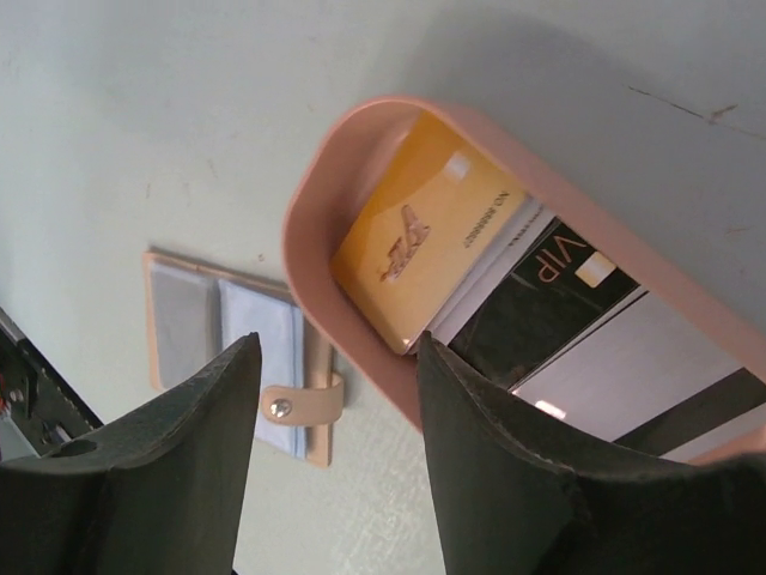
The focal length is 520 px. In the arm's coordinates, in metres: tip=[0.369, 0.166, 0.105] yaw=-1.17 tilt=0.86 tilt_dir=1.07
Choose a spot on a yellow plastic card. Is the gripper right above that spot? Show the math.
Yellow plastic card: pixel (424, 246)
Spot straight below the gripper: (438, 296)
Error right in the image: about -0.007 m
Error up in the image: about 0.018 m
Image right, in the arm's axes = (cos(yaw), sin(yaw)) = (cos(-1.17), sin(-1.17)) = (0.390, -0.921)
Image up, in the arm's axes = (-sin(yaw), cos(yaw)) = (0.921, 0.390)
Move = error right * image right + error up * image up = -0.007 * (0.390, -0.921) + 0.018 * (0.921, 0.390) = (0.014, 0.013) m
Goal = tip + move = (0.369, 0.166) + (0.014, 0.013) = (0.383, 0.179) m
Length of the move = sqrt(0.014^2 + 0.013^2) = 0.019 m
Lined up (within 0.02 m)? 0.019 < 0.02, so yes
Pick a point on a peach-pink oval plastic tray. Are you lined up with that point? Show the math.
Peach-pink oval plastic tray: pixel (310, 240)
Spot straight below the gripper: (438, 296)
Error right in the image: about -0.058 m
Error up in the image: about 0.017 m
Image right, in the arm's axes = (cos(yaw), sin(yaw)) = (cos(-1.17), sin(-1.17)) = (0.390, -0.921)
Image up, in the arm's axes = (-sin(yaw), cos(yaw)) = (0.921, 0.390)
Move = error right * image right + error up * image up = -0.058 * (0.390, -0.921) + 0.017 * (0.921, 0.390) = (-0.007, 0.060) m
Goal = tip + move = (0.369, 0.166) + (-0.007, 0.060) = (0.362, 0.226) m
Length of the move = sqrt((-0.007)^2 + 0.060^2) = 0.060 m
Lined up (within 0.02 m)? 0.060 >= 0.02, so no
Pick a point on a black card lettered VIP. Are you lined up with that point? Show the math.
Black card lettered VIP: pixel (549, 300)
Spot straight below the gripper: (438, 296)
Error right in the image: about 0.039 m
Error up in the image: about 0.003 m
Image right, in the arm's axes = (cos(yaw), sin(yaw)) = (cos(-1.17), sin(-1.17)) = (0.390, -0.921)
Image up, in the arm's axes = (-sin(yaw), cos(yaw)) = (0.921, 0.390)
Move = error right * image right + error up * image up = 0.039 * (0.390, -0.921) + 0.003 * (0.921, 0.390) = (0.018, -0.035) m
Goal = tip + move = (0.369, 0.166) + (0.018, -0.035) = (0.387, 0.131) m
Length of the move = sqrt(0.018^2 + (-0.035)^2) = 0.039 m
Lined up (within 0.02 m)? 0.039 >= 0.02, so no
